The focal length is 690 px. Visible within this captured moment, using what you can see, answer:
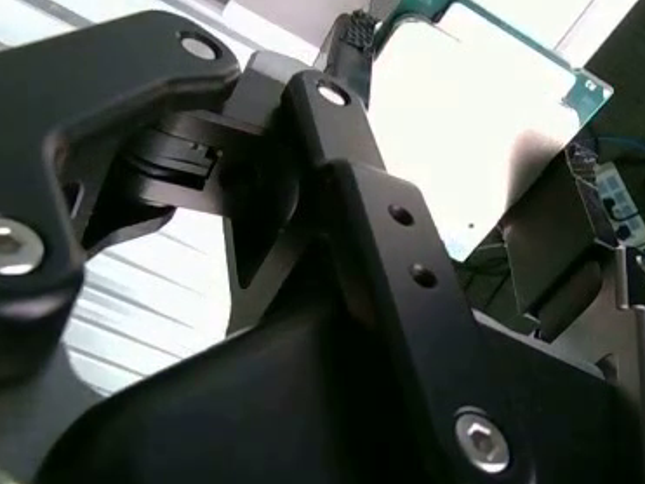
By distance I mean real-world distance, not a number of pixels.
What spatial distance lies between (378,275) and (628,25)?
1.188 meters

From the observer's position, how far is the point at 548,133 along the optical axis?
0.488 feet

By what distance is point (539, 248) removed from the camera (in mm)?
143

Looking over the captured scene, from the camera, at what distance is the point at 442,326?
79 millimetres

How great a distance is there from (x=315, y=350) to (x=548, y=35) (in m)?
0.334

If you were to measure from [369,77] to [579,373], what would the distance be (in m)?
0.069

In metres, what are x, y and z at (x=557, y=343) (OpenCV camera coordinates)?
(0.044, 0.019, 0.126)

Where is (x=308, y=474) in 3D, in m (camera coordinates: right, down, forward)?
(-0.001, 0.022, 0.066)

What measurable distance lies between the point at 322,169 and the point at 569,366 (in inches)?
1.79

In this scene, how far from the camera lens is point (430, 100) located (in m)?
0.145

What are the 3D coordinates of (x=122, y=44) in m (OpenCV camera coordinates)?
(-0.028, -0.028, 0.103)

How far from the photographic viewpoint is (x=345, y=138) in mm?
108

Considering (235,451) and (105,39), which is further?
(105,39)

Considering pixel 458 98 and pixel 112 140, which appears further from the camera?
pixel 458 98

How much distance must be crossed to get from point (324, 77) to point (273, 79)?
0.013m

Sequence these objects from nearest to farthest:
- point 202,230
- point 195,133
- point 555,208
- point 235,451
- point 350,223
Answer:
point 235,451 → point 350,223 → point 195,133 → point 555,208 → point 202,230

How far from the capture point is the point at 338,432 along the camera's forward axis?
71mm

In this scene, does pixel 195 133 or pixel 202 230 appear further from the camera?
pixel 202 230

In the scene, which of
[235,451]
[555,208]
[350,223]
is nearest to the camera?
[235,451]

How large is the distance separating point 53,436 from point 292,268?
0.045 m

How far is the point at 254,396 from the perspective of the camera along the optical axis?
0.071m

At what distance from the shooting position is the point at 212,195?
0.393ft

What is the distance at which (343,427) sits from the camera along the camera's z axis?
0.236 ft
